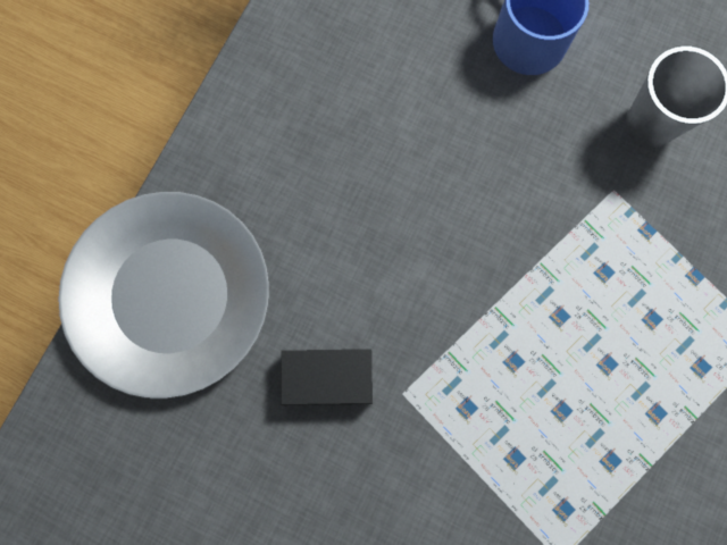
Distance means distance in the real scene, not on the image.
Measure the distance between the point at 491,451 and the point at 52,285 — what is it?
104.2 centimetres

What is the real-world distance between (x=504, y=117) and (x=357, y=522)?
1.401ft

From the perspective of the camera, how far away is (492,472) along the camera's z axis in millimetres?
704

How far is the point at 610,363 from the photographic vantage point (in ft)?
2.377

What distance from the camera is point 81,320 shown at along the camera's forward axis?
0.714m

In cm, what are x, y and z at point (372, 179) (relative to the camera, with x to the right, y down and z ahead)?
(0.9, -9.4, 76.0)

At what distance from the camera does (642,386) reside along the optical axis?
0.721 meters

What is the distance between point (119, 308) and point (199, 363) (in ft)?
0.320

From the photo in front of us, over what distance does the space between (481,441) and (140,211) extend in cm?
39.6

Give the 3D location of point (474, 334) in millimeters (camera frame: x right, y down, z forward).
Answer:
(108, 60, 729)

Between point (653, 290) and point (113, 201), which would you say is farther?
point (113, 201)

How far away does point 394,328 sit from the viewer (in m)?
0.730

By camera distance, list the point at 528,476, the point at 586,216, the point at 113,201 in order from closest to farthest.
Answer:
the point at 528,476 → the point at 586,216 → the point at 113,201

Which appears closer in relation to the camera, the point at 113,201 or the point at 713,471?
the point at 713,471

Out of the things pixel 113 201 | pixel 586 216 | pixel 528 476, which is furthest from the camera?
pixel 113 201

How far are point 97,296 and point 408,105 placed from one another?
365 millimetres

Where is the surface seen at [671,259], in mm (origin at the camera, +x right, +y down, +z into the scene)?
(307, -13, 745)

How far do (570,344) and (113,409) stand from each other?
44.3 centimetres

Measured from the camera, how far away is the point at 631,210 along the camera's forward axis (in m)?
0.755

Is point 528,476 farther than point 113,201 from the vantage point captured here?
No

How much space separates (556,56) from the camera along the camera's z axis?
750 mm

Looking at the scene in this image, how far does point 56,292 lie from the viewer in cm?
144.7

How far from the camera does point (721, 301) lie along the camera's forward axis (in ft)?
2.418
